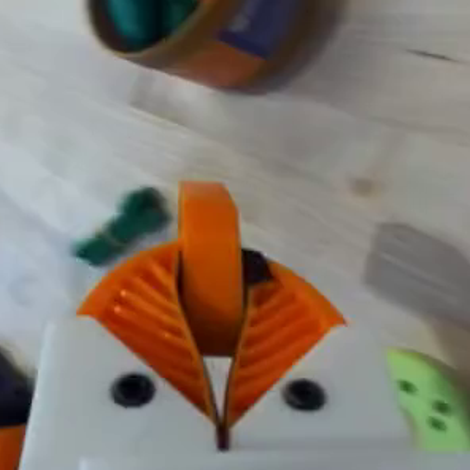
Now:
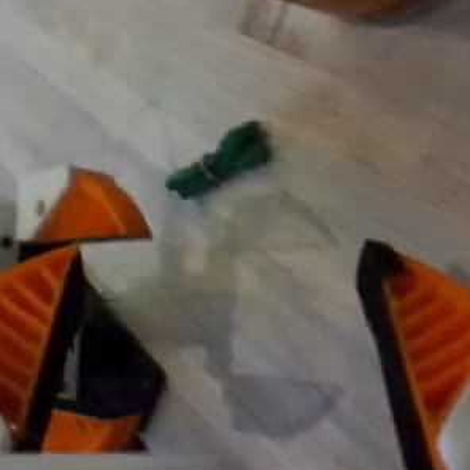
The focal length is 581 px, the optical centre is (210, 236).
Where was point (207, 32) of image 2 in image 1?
[103, 107]
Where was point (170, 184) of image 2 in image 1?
[77, 252]
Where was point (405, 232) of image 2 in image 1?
hidden
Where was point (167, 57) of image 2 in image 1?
[69, 132]
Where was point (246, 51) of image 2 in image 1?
[139, 122]
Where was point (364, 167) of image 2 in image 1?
[247, 224]
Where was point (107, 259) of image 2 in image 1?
[20, 333]
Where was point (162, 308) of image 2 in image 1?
hidden
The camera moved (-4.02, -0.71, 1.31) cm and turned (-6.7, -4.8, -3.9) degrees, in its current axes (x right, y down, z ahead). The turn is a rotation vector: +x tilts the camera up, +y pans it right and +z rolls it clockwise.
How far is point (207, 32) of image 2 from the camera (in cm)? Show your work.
Same point in image 1: (103, 107)
Lens distortion: small
With the camera's turn undone = (103, 107) rotated by (6.7, 4.8, 3.9) degrees = (161, 30)
Disparity in x = 161 - 207 = -46 px
Pixels from centre = 161 - 210 = -49 px
Depth = (focal length * move right - pixels from centre * move ahead) / disparity = (581 * (-4.02) - (-49) * 1.31) / (-46) = (-2335.62 - (-64.19)) / (-46) = -2271.43 / (-46) = 49.4 cm
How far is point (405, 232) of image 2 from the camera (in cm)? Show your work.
Same point in image 1: hidden, so can't triangulate
Estimated depth ~ 36.0 cm
